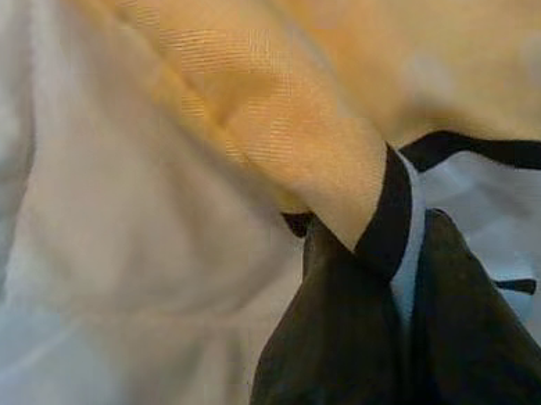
Input: What is the depth value of pixel column 441, row 316? (in mm) Return JSON.
Output: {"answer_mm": 63}
Input: Distance from pixel column 414, row 143 to pixel column 225, row 307? (in mm) Return JSON.
Output: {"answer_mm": 49}
Input: Quick one: depth of pixel column 414, row 143? (in mm) Return JSON.
Output: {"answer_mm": 102}
Input: Find the distance between pixel column 430, row 103 and pixel column 354, row 358. (in mm) Return JSON.
Output: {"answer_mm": 58}
Input: Which is the closer of the two, pixel column 480, row 14 or pixel column 354, row 358? Return JSON.
Output: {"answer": "pixel column 354, row 358"}
